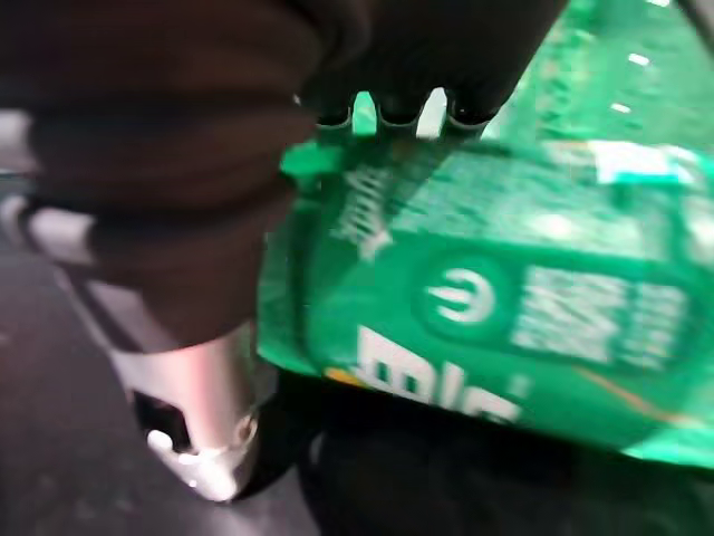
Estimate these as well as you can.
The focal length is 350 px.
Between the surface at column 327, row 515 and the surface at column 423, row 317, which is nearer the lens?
surface at column 423, row 317
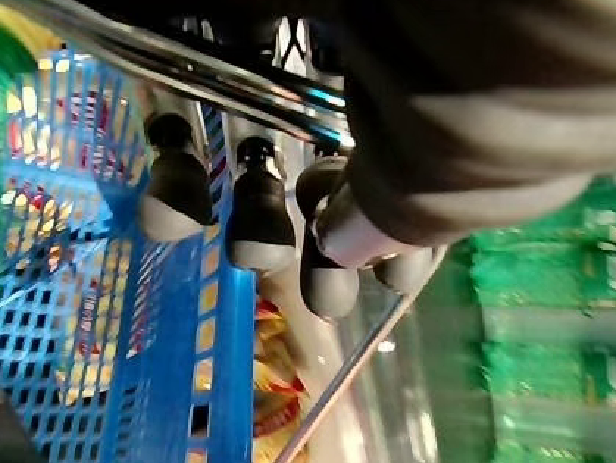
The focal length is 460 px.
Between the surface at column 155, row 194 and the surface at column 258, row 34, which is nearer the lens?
surface at column 258, row 34
